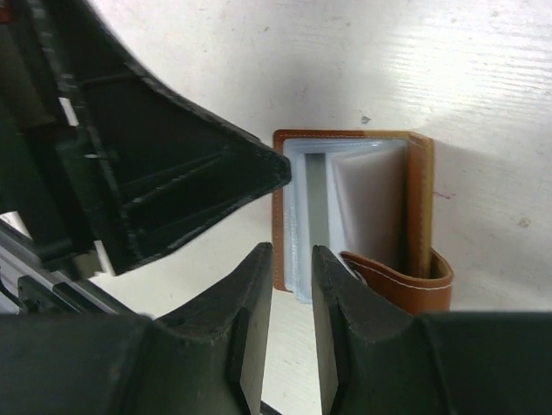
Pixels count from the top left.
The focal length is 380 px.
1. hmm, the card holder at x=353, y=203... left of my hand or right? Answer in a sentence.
Pretty sure it's right.
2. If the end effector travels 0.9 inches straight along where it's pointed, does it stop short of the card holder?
Yep
